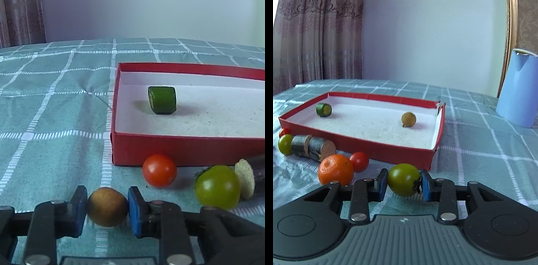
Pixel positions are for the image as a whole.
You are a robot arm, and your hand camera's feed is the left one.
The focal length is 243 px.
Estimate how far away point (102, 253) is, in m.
0.139
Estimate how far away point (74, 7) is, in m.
1.169
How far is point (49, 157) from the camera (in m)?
0.224
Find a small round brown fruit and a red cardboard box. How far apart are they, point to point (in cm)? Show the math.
Small round brown fruit: pixel (108, 210), depth: about 13.5 cm
Red cardboard box: pixel (213, 150), depth: about 19.0 cm
Gap in the image plane: about 9.3 cm
Depth gap = 19.0 - 13.5 = 5.5 cm
Total distance = sqrt(gap in the image plane^2 + depth gap^2) = sqrt(9.3^2 + 5.5^2) = 10.8 cm
